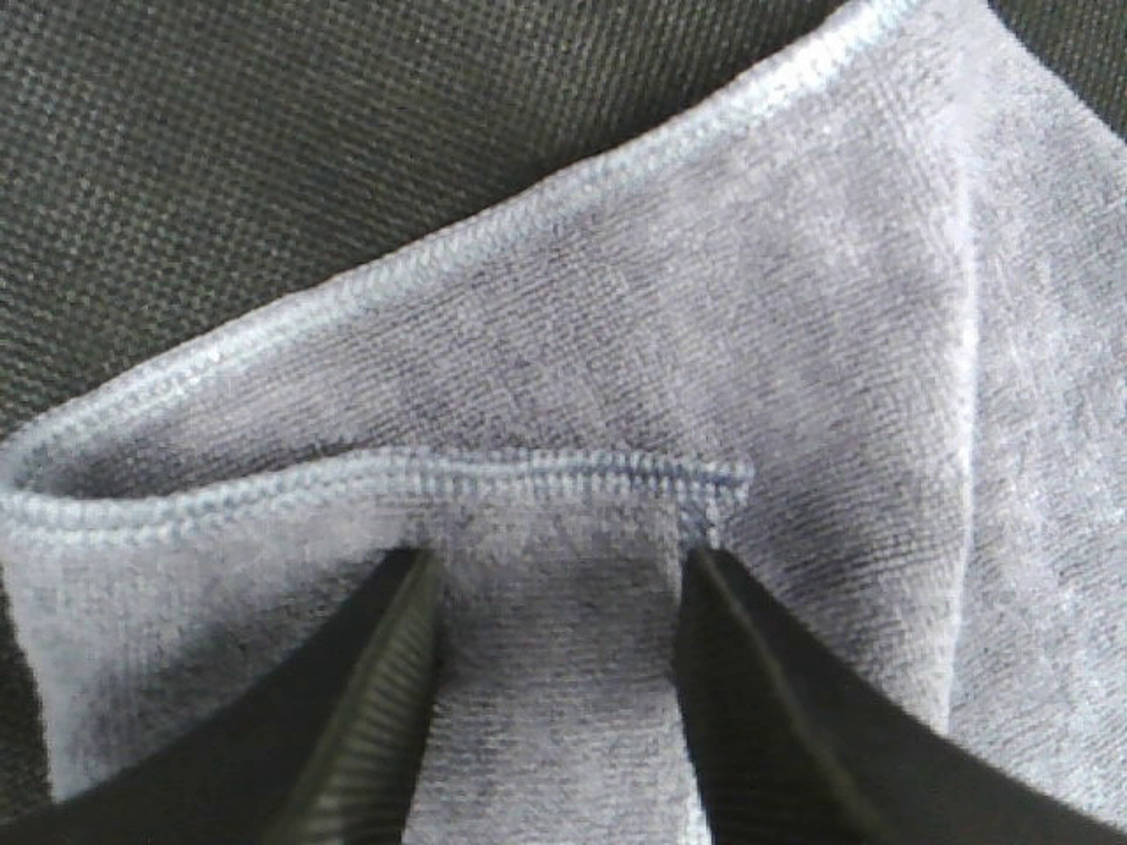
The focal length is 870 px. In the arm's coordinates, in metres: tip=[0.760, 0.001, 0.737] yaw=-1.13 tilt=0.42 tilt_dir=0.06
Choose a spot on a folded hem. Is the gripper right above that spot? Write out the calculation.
Folded hem: pixel (529, 472)
Spot straight below the gripper: (553, 604)
Gap right in the picture ~ -0.004 m
Gap up in the picture ~ 0.019 m
Picture right, in the arm's axes = (cos(yaw), sin(yaw)) = (cos(-1.13), sin(-1.13)) = (0.427, -0.904)
Picture up, in the arm's axes = (-sin(yaw), cos(yaw)) = (0.904, 0.427)
Move = gap right * picture right + gap up * picture up = -0.004 * (0.427, -0.904) + 0.019 * (0.904, 0.427) = (0.015, 0.012) m
Goal = tip + move = (0.760, 0.001) + (0.015, 0.012) = (0.775, 0.013) m
Distance to move = sqrt(0.015**2 + 0.012**2) = 0.019 m
Lined up (within 0.02 m)? 0.019 < 0.02, so yes
